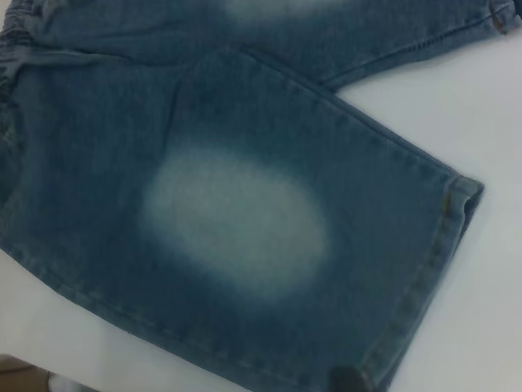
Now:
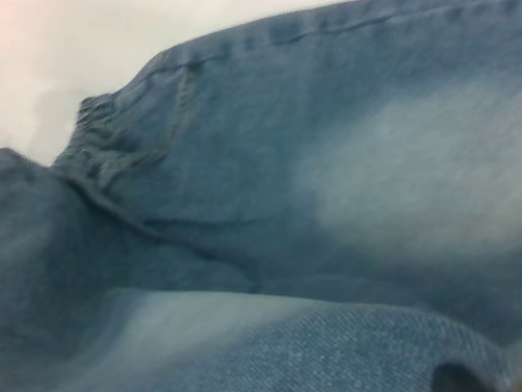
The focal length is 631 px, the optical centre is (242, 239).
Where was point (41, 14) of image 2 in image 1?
out of view
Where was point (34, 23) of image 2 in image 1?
out of view
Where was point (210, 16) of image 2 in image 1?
out of view
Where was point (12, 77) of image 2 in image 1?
out of view
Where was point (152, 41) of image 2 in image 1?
out of view
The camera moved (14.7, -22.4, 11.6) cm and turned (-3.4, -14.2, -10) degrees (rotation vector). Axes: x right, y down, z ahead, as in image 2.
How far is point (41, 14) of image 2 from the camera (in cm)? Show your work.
Match in image 1: out of view, so can't triangulate
Depth: about 68.5 cm
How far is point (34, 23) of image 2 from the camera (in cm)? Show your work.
Match in image 1: out of view, so can't triangulate
Depth: about 68.5 cm
